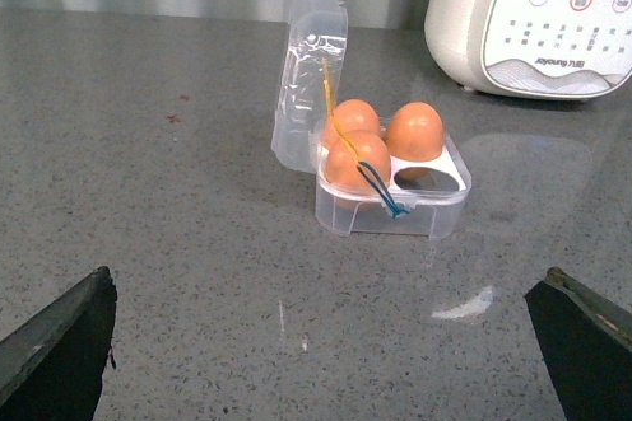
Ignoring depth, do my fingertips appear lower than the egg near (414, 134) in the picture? yes
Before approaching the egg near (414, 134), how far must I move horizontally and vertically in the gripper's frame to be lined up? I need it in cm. right 8.6 cm, down 7.8 cm
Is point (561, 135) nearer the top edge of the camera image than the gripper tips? yes
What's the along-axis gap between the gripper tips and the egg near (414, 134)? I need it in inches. 9.4 in
